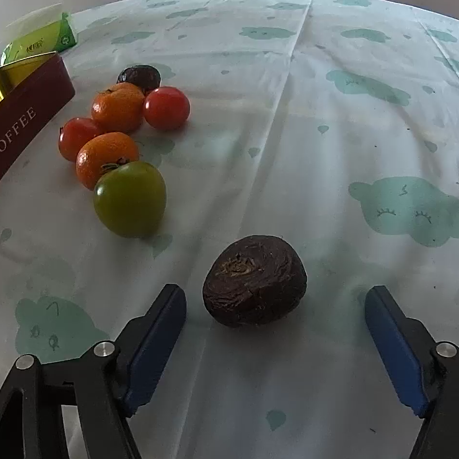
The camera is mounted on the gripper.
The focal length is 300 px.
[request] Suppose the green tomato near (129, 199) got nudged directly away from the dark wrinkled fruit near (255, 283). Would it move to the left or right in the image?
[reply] left
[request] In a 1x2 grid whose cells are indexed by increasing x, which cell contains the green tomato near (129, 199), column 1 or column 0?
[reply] column 0
